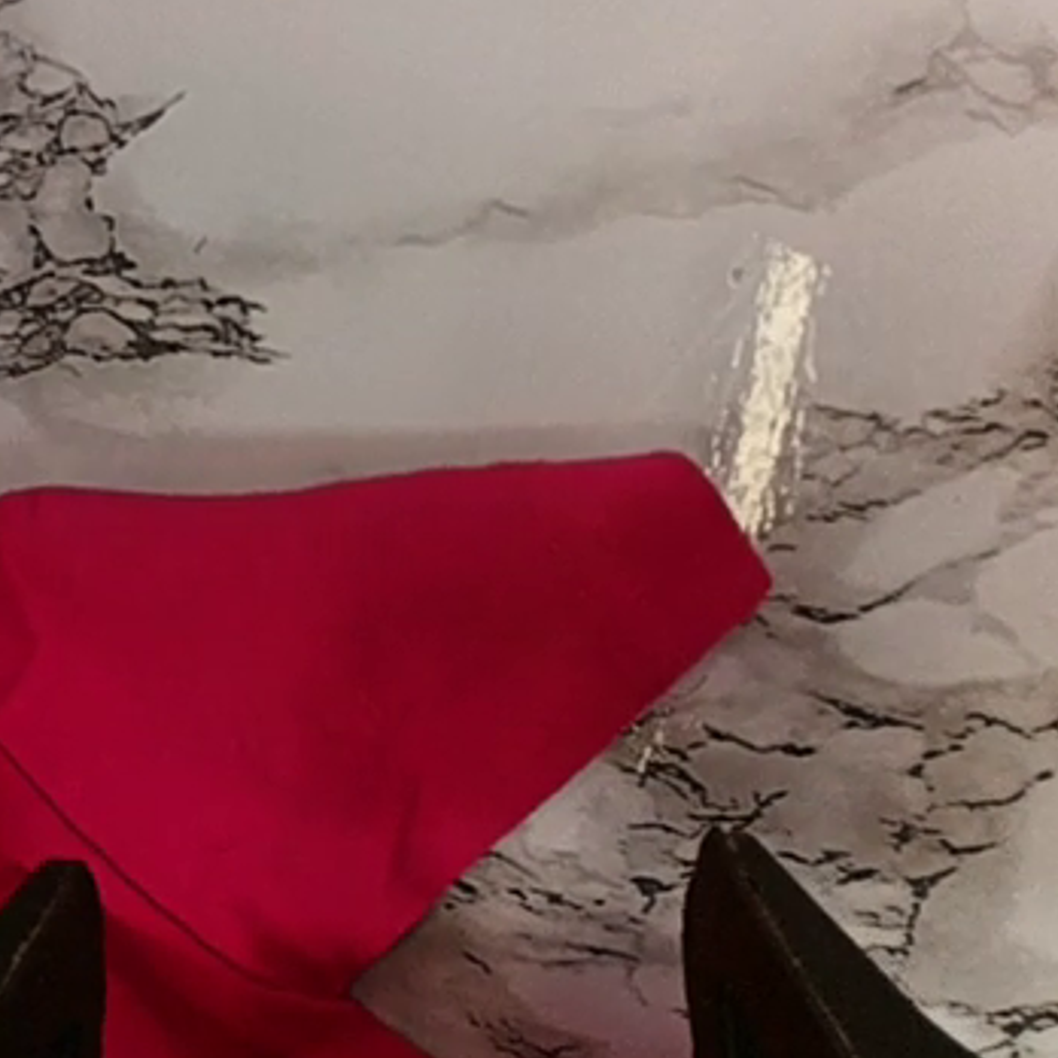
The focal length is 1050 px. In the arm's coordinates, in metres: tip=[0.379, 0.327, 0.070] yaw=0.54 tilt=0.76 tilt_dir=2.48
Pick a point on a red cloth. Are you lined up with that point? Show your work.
Red cloth: at (281, 706)
Spot straight below the gripper: (498, 822)
Gap right in the image ~ -0.031 m
Gap up in the image ~ 0.018 m
Image right, in the arm's axes = (cos(yaw), sin(yaw)) = (cos(0.54), sin(0.54)) = (0.858, 0.514)
Image up, in the arm's axes = (-sin(yaw), cos(yaw)) = (-0.514, 0.858)
Move = gap right * image right + gap up * image up = -0.031 * (0.858, 0.514) + 0.018 * (-0.514, 0.858) = (-0.036, 0.000) m
New position = tip + move = (0.379, 0.327) + (-0.036, 0.000) = (0.343, 0.327) m
Distance to move = sqrt((-0.036)**2 + 0.000**2) = 0.036 m
Lined up (within 0.02 m)? 0.036 >= 0.02, so no
